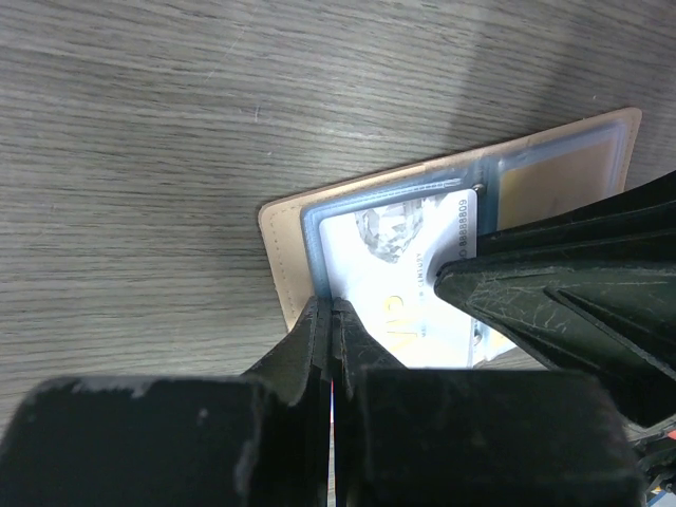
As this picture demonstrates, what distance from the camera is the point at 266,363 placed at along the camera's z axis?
0.085m

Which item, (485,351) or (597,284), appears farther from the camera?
(485,351)

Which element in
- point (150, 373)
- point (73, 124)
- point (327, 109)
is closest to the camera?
point (73, 124)

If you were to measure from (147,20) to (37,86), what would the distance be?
2.9 centimetres

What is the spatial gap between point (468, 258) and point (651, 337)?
0.061 meters

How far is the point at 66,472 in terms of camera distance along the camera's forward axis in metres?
0.029

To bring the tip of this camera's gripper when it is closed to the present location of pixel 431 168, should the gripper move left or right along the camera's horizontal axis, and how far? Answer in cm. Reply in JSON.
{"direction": "right", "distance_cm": 3.5}

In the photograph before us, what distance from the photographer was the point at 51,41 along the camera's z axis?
0.091 meters

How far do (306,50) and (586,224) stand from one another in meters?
0.101

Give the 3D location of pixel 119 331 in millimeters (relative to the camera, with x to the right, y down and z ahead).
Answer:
(-69, 24, 130)

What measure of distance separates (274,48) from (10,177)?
73 mm

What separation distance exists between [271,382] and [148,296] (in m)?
0.073

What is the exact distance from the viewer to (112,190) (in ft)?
0.362

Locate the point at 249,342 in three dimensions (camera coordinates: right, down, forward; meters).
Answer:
(-0.033, 0.032, 0.152)

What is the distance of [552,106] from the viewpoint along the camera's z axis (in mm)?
151

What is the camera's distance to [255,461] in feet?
0.102

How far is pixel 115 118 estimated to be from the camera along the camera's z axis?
103 millimetres

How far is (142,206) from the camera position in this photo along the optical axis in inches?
4.53

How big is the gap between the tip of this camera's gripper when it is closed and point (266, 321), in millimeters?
23

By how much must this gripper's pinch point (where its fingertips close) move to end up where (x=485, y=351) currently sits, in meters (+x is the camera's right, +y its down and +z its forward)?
(0.071, 0.026, 0.042)

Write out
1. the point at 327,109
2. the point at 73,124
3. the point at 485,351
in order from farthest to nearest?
the point at 485,351 → the point at 327,109 → the point at 73,124

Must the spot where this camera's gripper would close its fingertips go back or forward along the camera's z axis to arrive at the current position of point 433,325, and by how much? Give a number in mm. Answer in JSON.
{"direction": "forward", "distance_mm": 20}

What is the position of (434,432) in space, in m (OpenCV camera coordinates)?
(0.007, 0.013, 0.031)

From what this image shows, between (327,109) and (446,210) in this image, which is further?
(446,210)

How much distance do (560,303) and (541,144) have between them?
0.211 feet

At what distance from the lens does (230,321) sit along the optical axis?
14.4 cm

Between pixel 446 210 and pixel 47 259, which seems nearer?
pixel 47 259
